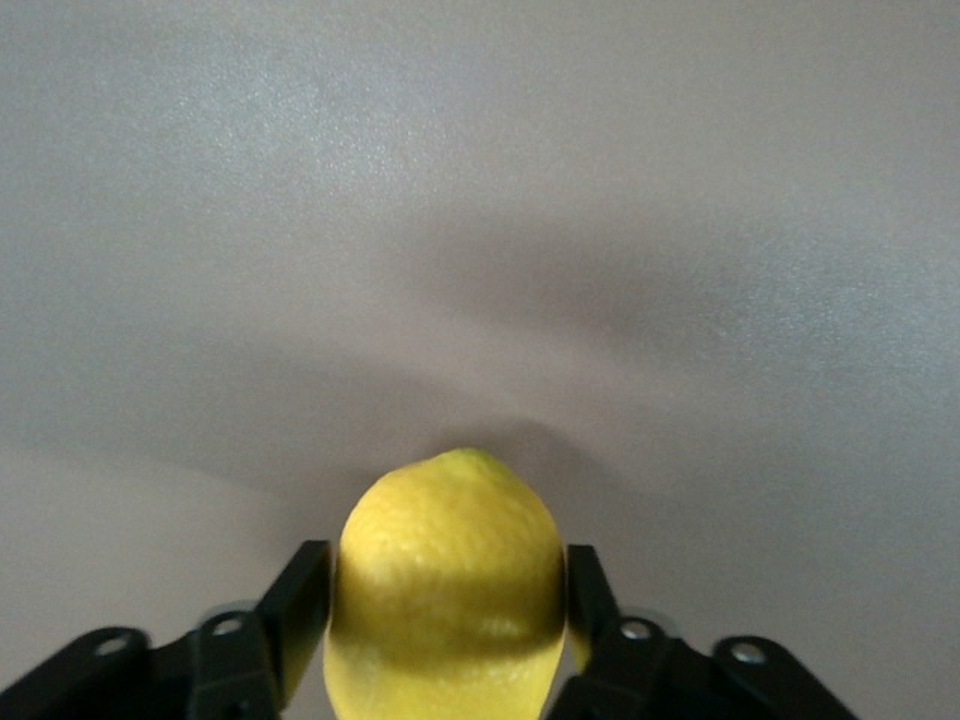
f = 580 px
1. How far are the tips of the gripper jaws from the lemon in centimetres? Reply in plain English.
The gap between the jaw tips and the lemon is about 3.9 cm.
